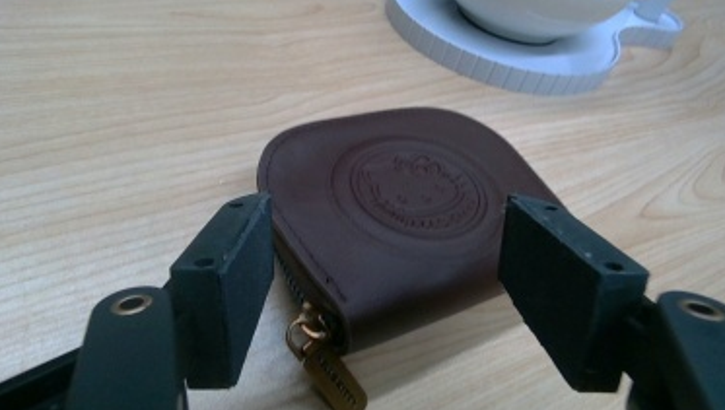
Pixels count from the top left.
[request] How much more depth does the point at (677, 150) have than the point at (288, 294)? In cm, please.
[reply] Approximately 10.8 centimeters
[request] farther from camera: the brown pouch at (403, 216) or the point at (127, 12)?
[reply] The point at (127, 12)
[request] depth from camera for the point at (444, 339)
In cm, please.
[reply] Approximately 14.6 centimeters
[request] Check whether the point at (100, 241) lies at a greater depth than the point at (70, 109). True or false?
[reply] False
